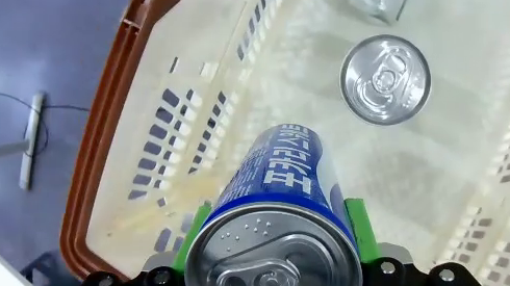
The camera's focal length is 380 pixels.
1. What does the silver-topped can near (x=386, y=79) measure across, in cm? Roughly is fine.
The silver-topped can near (x=386, y=79): about 5 centimeters.
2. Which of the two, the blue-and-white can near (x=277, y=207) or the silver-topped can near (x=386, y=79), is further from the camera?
It would be the silver-topped can.
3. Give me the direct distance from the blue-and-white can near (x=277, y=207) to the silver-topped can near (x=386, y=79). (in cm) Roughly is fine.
Roughly 13 centimeters in a straight line.
